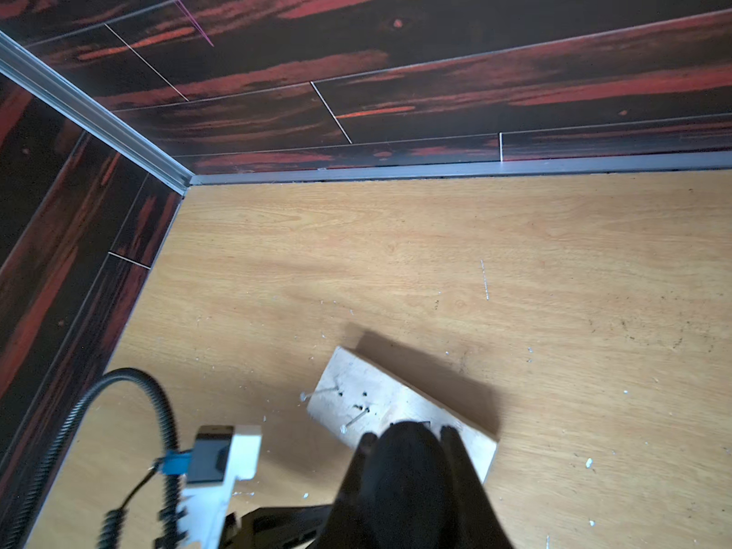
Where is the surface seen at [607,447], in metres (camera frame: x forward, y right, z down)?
(0.271, 0.232, 0.155)

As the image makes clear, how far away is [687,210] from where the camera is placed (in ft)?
1.00

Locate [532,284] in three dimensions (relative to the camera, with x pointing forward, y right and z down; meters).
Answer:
(0.347, 0.200, 0.012)

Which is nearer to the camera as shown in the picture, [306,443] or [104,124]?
[306,443]

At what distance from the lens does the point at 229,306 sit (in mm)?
533

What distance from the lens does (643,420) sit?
0.873 feet

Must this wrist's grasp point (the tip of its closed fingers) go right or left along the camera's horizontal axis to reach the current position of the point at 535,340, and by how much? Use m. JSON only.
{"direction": "right", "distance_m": 0.180}

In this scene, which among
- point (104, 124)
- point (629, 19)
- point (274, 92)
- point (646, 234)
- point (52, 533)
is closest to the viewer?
point (629, 19)

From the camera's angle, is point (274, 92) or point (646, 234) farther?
point (274, 92)

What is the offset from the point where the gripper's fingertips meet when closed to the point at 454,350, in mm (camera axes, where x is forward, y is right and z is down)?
(266, 97, 35)

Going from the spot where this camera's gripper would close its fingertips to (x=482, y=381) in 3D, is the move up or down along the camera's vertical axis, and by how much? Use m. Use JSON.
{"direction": "down", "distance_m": 0.063}

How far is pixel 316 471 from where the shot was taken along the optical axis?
38.0cm

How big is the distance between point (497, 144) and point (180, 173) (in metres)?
0.67

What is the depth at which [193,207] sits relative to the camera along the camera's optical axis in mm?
667

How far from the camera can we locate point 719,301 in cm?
26.9

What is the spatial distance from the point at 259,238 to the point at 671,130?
594 millimetres

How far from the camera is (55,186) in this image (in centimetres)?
57.9

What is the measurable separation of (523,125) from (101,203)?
743 millimetres

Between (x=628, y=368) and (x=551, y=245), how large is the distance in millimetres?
145

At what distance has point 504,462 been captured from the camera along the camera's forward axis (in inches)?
11.91

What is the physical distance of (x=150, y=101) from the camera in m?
0.54

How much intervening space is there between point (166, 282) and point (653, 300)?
0.74 meters

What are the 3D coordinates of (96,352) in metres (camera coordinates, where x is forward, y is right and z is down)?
(0.647, -0.509, 0.138)

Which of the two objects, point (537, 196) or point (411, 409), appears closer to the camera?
point (411, 409)

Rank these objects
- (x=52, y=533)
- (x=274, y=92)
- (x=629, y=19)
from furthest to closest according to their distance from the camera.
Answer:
(x=52, y=533), (x=274, y=92), (x=629, y=19)

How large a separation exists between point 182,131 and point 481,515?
0.69 meters

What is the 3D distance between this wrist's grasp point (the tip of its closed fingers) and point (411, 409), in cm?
24.0
